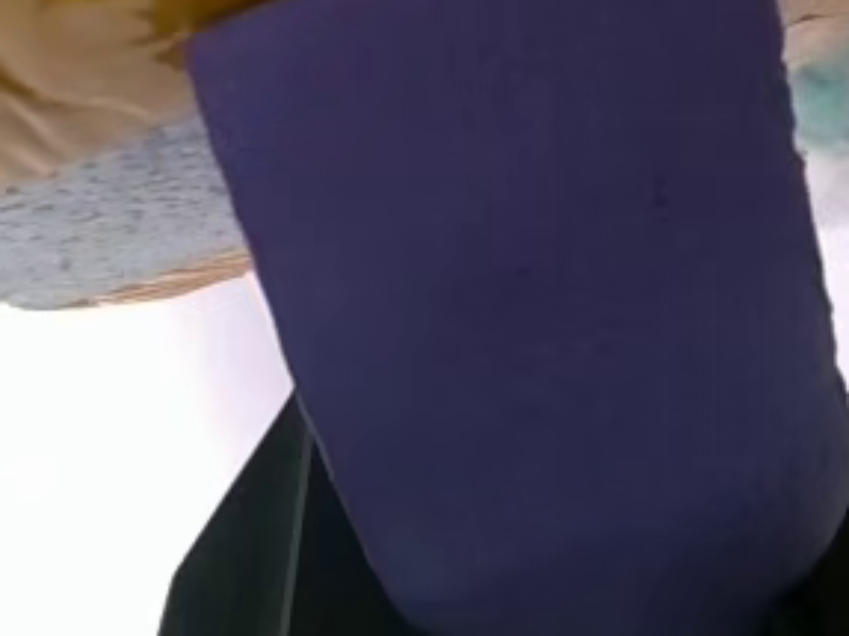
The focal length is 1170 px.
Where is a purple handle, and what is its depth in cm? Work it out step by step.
Location: (522, 368)
Edges: (310, 423), (815, 252)
Span in the image = √((815 - 310)² + (423 - 252)²) = 533 px
Physical span ≈ 2.7 cm
Distance from the camera = focal length · physical span / span in the image = 1170 · 2.7 / 533 = 5.9 cm
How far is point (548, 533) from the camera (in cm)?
6.2
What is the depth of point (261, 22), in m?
0.057
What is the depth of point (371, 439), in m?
0.060
